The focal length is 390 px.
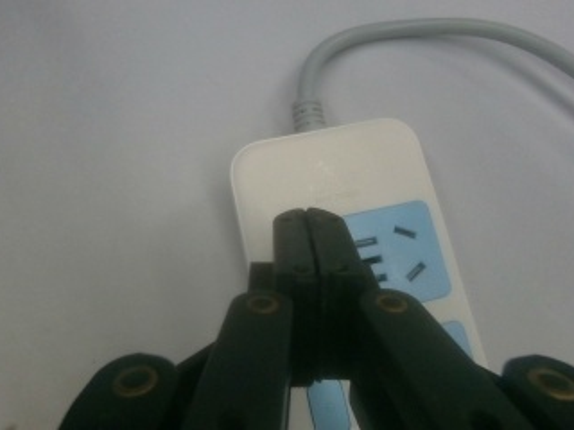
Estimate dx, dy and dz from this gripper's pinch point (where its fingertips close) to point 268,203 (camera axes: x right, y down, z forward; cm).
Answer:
(-1.0, -1.0, 2.2)

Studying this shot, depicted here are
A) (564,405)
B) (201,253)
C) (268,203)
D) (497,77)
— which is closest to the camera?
(564,405)

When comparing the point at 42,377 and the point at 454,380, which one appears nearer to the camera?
the point at 454,380

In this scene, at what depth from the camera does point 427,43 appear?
18.7 cm

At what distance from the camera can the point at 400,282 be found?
0.435 feet

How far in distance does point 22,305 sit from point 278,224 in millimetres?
118

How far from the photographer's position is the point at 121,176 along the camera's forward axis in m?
0.16

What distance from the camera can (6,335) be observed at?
0.14 meters

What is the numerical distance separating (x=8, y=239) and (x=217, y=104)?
0.10 meters

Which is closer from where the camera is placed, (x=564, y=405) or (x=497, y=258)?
(x=564, y=405)

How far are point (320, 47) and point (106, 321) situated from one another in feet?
0.49

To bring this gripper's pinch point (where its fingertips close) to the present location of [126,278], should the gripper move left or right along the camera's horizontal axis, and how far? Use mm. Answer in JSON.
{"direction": "left", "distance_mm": 68}

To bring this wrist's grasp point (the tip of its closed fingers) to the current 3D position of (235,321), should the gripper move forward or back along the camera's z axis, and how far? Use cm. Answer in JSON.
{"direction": "back", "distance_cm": 4.7}

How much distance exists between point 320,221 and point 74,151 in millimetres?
120

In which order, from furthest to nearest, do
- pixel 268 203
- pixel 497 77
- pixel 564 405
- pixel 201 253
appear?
pixel 497 77 > pixel 201 253 > pixel 268 203 > pixel 564 405

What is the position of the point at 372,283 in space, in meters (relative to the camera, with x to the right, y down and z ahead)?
(0.017, 0.014, 0.081)

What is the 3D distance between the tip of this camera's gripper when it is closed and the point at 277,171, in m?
0.03

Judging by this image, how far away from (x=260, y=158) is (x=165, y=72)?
0.233 ft

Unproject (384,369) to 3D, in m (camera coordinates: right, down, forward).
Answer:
(0.015, 0.024, 0.061)

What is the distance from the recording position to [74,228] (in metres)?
0.15

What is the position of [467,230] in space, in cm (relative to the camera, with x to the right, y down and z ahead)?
(7.7, 0.6, 16.9)

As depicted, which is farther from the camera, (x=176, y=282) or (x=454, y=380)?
(x=176, y=282)

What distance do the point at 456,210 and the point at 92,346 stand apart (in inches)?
6.25

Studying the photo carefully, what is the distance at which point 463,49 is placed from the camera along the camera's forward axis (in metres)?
0.19

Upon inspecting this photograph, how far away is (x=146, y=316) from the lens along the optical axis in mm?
151

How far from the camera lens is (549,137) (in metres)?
0.18

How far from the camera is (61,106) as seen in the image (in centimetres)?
16.4
